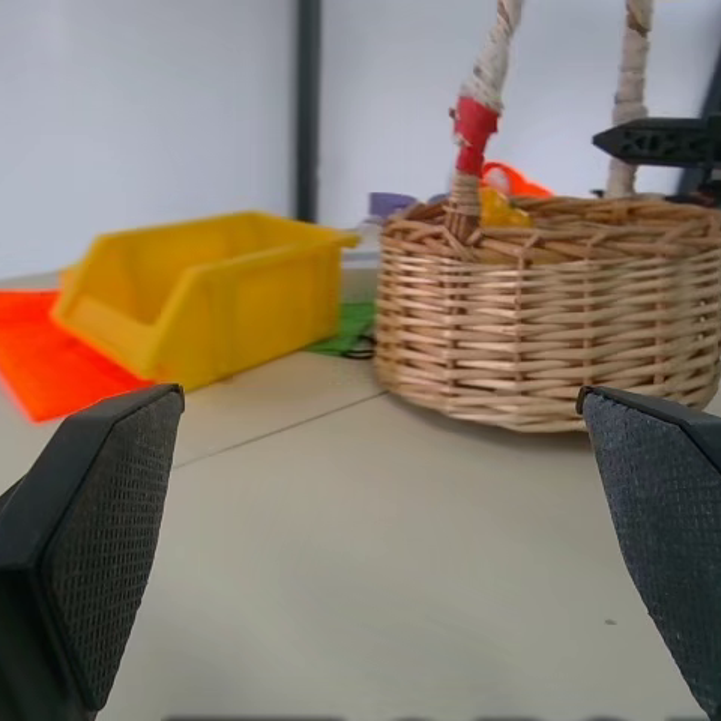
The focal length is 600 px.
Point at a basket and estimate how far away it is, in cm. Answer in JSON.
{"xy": [190, 304], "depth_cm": 33.9}
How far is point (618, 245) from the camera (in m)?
0.277
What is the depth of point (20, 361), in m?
0.385
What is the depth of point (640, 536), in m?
0.084
